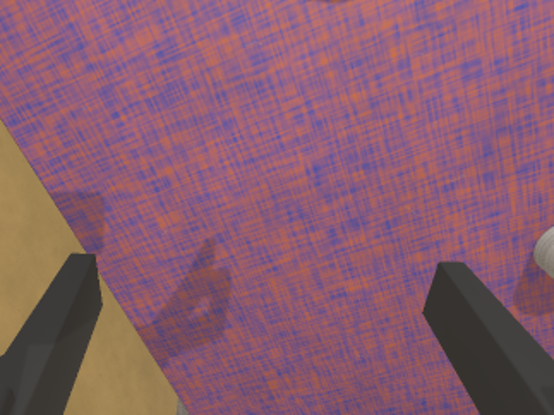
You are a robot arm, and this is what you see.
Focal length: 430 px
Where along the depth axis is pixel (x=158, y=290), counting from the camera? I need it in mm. 336 millimetres
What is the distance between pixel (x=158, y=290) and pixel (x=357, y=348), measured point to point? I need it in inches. 7 inches
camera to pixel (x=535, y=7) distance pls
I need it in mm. 271 millimetres
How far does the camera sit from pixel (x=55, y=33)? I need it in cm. 24 centimetres
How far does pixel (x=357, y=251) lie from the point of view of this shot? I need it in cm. 34 centimetres
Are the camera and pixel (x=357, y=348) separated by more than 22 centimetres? Yes
